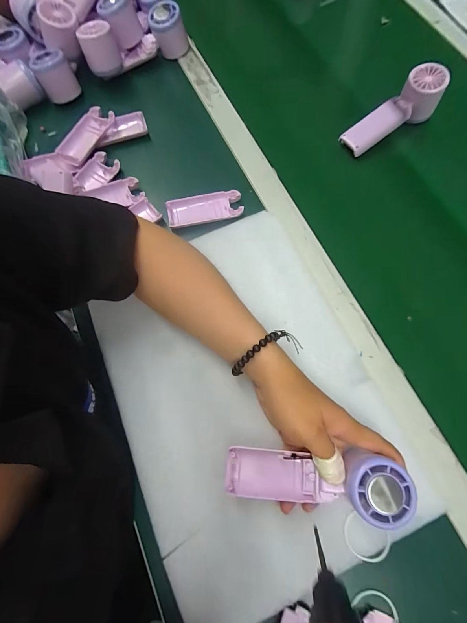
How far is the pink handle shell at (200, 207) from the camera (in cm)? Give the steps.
Endpoints: (168, 220), (243, 206)
Physical span ≈ 11.0 cm
Span in the image = √((243 − 168)² + (220 − 206)²) = 76 px
Focal length ≈ 300 px
Depth = focal length × physical span / span in the image = 300 × 11.0 / 76 = 43.4 cm
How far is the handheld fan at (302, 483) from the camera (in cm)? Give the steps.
Endpoints: (228, 457), (417, 499)
Physical span ≈ 18.5 cm
Span in the image = √((417 − 228)² + (499 − 457)²) = 194 px
Depth = focal length × physical span / span in the image = 300 × 18.5 / 194 = 28.6 cm
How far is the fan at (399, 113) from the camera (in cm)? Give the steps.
Endpoints: (353, 155), (447, 68)
Physical span ≈ 19.4 cm
Span in the image = √((447 − 353)² + (155 − 68)²) = 128 px
Depth = focal length × physical span / span in the image = 300 × 19.4 / 128 = 45.5 cm
